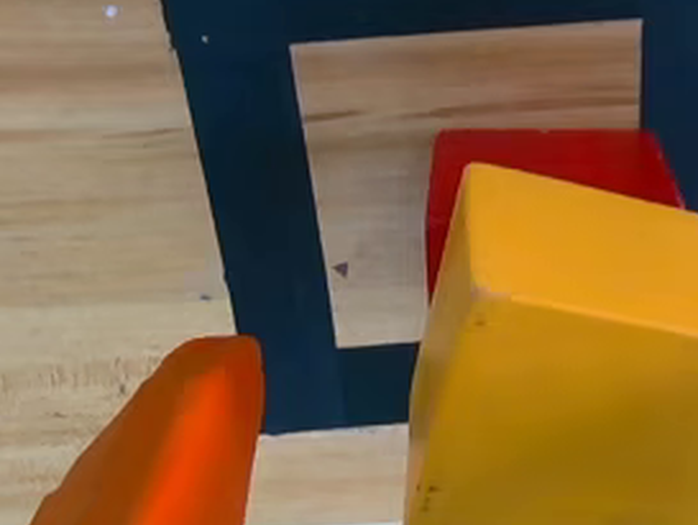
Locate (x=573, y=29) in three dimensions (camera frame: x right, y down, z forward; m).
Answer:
(0.040, -0.041, 0.174)

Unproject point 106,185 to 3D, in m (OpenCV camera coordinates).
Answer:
(-0.045, -0.014, 0.198)

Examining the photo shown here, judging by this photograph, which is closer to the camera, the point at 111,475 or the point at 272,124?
the point at 111,475

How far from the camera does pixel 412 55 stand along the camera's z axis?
18.0cm

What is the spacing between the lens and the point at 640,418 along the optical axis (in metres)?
0.114

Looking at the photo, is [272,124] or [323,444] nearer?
[272,124]

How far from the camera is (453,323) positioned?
0.390 feet

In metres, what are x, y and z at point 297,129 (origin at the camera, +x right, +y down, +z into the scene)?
(-0.009, -0.024, 0.189)

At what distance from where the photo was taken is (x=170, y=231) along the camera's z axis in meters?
0.201

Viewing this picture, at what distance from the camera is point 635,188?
0.543ft

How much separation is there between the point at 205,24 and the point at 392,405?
0.279 feet

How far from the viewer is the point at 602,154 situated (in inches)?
6.88

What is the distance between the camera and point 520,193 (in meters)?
0.136

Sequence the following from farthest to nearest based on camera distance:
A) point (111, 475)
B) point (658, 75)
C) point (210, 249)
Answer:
point (210, 249) → point (658, 75) → point (111, 475)

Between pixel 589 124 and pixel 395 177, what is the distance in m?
0.038

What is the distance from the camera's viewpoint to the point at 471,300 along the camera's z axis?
0.112 m

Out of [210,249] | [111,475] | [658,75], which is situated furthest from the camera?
[210,249]

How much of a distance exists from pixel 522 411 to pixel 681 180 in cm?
8.7

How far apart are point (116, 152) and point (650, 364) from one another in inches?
4.64

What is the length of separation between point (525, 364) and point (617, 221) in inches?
1.20

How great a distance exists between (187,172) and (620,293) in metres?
0.103

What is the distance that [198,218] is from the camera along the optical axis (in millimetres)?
199
